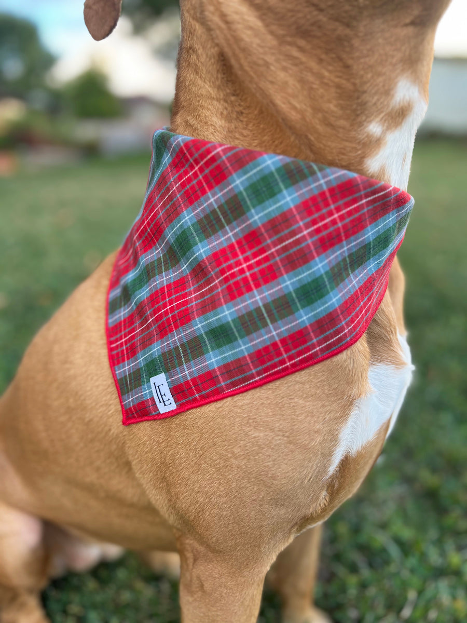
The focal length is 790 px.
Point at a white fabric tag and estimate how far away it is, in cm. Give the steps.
Location: (162, 393)
Edges: (156, 376), (167, 411)
Size in pixels = sqrt((167 - 156)**2 + (411 - 376)**2) = 37 px
Real size ~ 2.7 cm
Depth = focal length * real size / size in pixels = 790 * 2.7 / 37 = 57.6 cm
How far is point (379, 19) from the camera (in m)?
0.502
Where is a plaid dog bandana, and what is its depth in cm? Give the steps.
Location: (244, 272)
Edges: (109, 359), (381, 183)
Size in pixels = sqrt((381 - 109)**2 + (359 - 183)**2) = 324 px
Real size ~ 22.0 cm
Depth = focal length * real size / size in pixels = 790 * 22.0 / 324 = 53.6 cm
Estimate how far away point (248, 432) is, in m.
0.543
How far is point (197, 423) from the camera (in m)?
0.557
